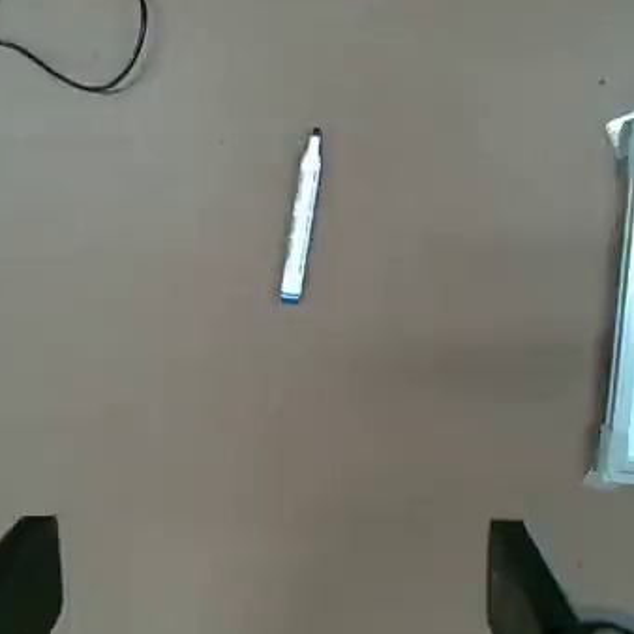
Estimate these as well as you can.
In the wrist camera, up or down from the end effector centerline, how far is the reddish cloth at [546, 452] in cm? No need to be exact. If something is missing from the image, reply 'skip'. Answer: skip
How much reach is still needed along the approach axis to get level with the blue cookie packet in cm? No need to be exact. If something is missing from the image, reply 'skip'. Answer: skip
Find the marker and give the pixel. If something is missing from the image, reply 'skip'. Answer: [304, 218]
